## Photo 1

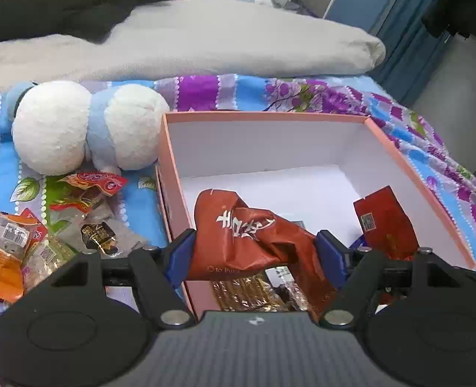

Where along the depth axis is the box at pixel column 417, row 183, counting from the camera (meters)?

0.349

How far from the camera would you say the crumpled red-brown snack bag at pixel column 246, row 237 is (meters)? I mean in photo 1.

0.143

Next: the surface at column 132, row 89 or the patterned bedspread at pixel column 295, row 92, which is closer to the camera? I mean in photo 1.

surface at column 132, row 89

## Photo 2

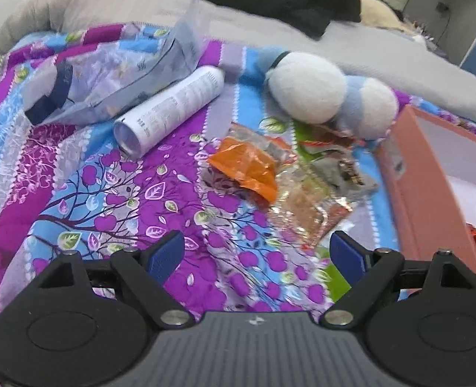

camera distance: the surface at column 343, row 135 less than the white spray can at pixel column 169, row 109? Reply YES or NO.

NO

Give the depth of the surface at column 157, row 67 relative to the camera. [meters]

0.310

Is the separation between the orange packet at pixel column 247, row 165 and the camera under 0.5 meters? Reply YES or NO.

YES

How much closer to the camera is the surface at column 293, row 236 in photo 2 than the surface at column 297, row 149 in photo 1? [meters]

0.094

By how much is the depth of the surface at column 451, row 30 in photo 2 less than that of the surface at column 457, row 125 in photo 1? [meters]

0.332

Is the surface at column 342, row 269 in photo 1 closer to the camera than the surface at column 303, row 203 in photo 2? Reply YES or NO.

YES

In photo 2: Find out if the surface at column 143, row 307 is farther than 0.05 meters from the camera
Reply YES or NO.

YES

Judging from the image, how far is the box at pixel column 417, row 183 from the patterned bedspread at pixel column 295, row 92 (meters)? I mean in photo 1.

0.307

